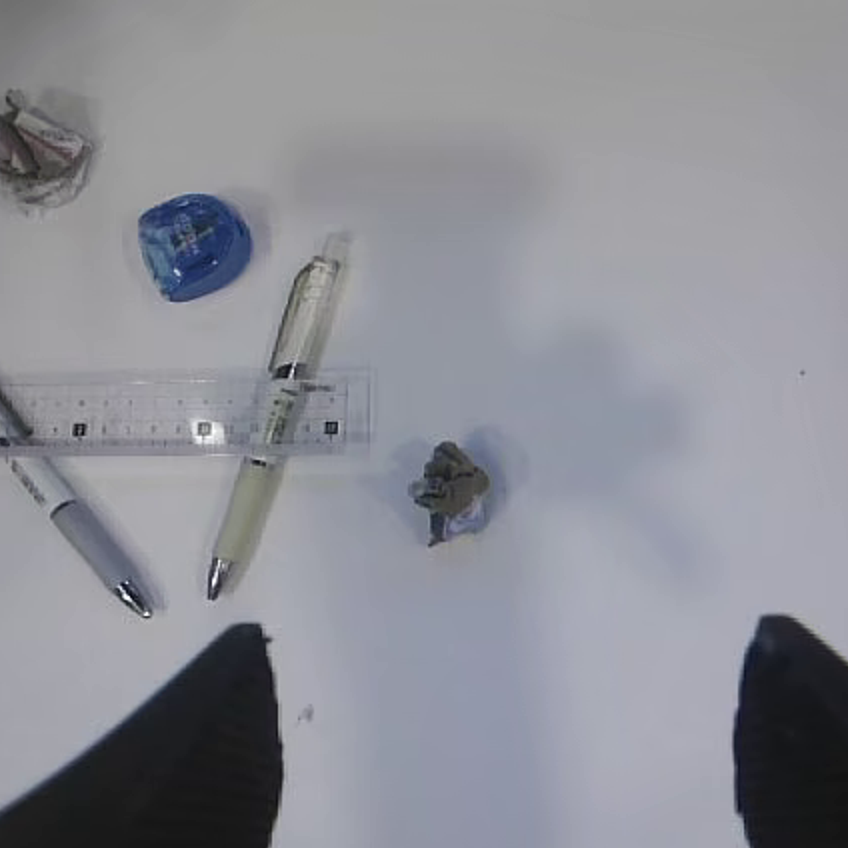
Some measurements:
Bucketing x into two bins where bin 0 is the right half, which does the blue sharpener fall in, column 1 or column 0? column 1
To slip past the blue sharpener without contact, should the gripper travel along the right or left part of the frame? right
